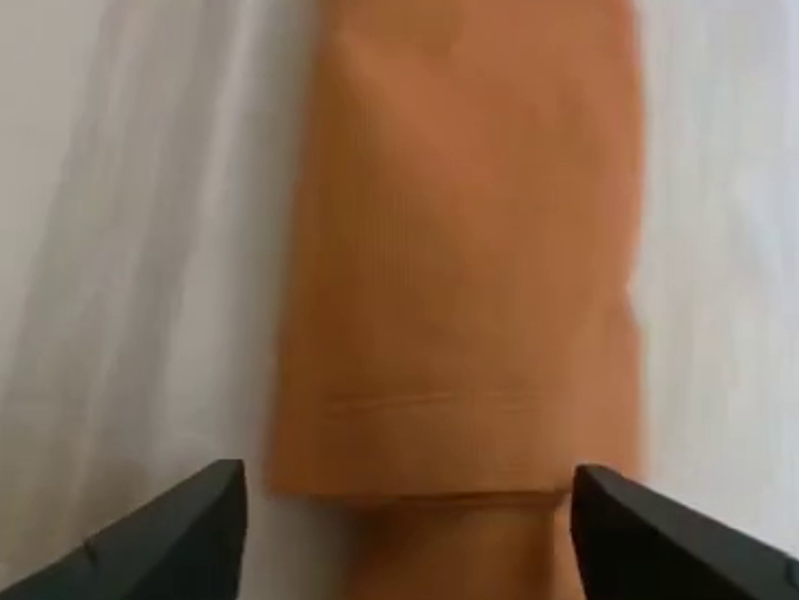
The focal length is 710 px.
Input: how far is the cloth @ (x=460, y=343) away from the gripper tips
Output: 2.3 centimeters.
